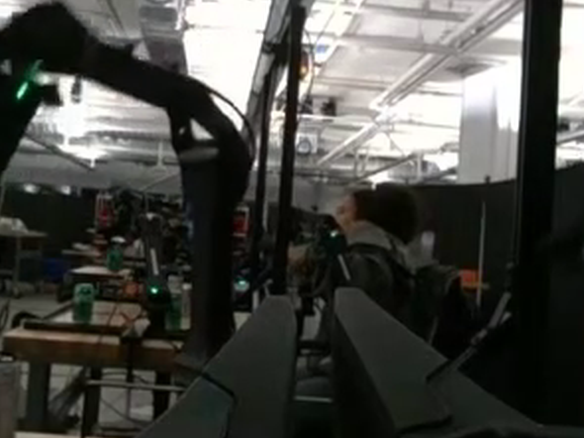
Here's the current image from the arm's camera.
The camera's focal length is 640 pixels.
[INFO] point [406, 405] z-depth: 0.07 m
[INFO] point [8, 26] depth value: 0.55 m
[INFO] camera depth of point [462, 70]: 5.27 m
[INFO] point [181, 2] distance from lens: 4.32 m
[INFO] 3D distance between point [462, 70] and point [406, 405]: 5.51 m
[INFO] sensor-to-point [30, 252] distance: 4.97 m
